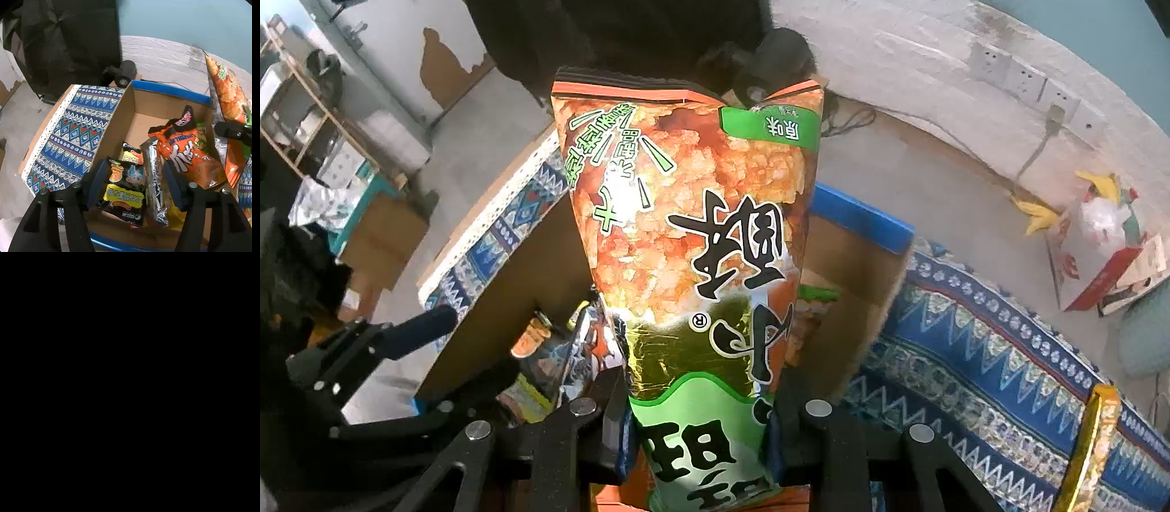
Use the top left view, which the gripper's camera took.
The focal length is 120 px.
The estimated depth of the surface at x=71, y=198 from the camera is 6 centimeters.
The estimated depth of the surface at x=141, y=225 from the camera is 15 centimeters.
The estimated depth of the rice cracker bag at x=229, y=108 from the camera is 9 centimeters.
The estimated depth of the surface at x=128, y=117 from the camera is 29 centimeters.
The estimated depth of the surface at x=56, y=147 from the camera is 30 centimeters.
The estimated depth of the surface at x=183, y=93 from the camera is 23 centimeters.
